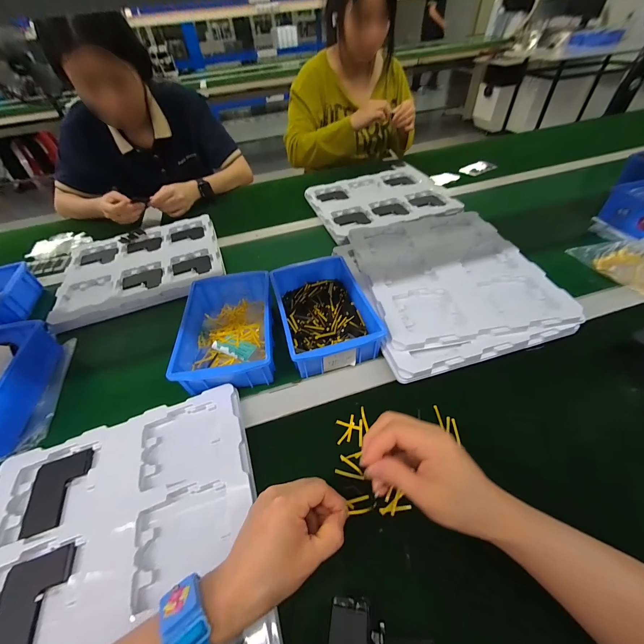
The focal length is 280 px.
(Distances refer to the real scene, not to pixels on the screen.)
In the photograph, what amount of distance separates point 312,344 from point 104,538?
0.319m

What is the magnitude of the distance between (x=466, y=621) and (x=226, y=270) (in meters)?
0.610

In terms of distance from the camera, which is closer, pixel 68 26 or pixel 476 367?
pixel 476 367

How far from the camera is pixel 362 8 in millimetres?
778

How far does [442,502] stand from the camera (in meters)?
0.222

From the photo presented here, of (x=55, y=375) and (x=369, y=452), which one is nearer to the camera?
(x=369, y=452)

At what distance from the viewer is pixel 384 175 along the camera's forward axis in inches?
33.50

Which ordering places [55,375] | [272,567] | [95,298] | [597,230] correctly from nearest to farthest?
[272,567] < [55,375] < [95,298] < [597,230]

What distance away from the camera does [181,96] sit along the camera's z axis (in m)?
0.823

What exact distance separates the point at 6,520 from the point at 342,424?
0.377 m

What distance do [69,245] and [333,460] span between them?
0.880 m

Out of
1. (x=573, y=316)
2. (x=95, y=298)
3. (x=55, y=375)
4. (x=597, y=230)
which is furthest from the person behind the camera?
(x=597, y=230)

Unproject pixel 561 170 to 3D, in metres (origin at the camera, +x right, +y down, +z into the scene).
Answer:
(0.768, -0.485, 0.909)

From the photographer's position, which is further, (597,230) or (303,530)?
(597,230)

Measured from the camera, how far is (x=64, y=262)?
2.212 feet

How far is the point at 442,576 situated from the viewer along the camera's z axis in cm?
25.5

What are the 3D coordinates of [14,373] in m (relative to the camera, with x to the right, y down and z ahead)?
(-0.425, 0.071, 0.392)

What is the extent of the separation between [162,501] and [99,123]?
960 mm

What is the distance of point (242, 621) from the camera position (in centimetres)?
20.8

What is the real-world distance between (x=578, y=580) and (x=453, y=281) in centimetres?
37.2

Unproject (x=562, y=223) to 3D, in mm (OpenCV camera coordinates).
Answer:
(556, -229, 657)

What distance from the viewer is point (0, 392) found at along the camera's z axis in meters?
0.368

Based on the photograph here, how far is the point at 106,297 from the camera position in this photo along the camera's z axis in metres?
0.561
